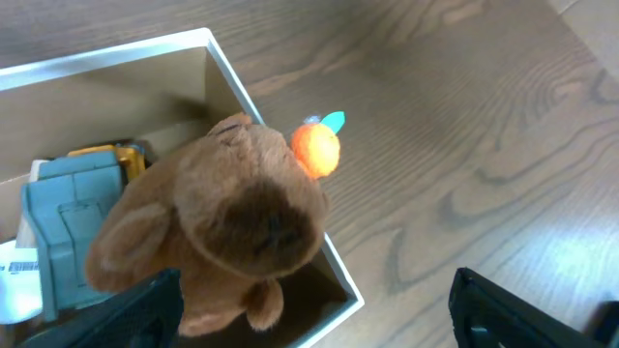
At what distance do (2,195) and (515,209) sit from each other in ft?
1.535

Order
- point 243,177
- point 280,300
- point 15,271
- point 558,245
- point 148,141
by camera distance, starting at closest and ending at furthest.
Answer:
point 243,177 < point 280,300 < point 15,271 < point 148,141 < point 558,245

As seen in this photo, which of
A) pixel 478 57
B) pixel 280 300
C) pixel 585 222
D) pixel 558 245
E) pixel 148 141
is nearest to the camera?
pixel 280 300

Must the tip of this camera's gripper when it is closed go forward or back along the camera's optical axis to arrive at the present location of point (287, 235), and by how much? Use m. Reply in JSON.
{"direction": "forward", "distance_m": 0.024}

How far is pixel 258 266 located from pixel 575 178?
469mm

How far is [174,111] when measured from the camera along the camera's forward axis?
0.783 feet

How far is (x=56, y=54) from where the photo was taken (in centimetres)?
26.0

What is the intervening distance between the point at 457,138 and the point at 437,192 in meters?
0.081

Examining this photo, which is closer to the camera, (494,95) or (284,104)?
(284,104)

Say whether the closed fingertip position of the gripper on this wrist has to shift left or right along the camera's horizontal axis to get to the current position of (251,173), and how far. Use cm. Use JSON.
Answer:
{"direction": "left", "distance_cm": 2.1}

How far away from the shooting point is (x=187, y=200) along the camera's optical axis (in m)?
0.117

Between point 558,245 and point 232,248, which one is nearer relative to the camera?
point 232,248

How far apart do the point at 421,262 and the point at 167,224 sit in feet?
0.798

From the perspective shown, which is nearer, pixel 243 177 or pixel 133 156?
pixel 243 177

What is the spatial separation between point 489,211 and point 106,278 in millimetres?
355

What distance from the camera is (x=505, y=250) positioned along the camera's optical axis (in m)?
0.332

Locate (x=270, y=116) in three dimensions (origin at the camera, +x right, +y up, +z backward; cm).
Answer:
(-4.0, 5.6, -30.2)

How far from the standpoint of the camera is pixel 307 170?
0.130 metres

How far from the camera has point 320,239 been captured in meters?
0.130

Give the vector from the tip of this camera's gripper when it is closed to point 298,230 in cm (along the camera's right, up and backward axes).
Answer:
(-0.4, 1.2, -2.5)

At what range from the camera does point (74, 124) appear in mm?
193

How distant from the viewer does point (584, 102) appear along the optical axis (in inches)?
18.77

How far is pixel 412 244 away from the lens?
300mm

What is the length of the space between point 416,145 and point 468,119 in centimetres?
9.4

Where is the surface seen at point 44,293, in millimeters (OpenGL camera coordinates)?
(-134, -59, -155)

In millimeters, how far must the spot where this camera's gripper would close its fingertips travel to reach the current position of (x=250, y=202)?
37

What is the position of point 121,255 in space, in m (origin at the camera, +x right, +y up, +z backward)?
(-0.076, -0.032, -0.124)
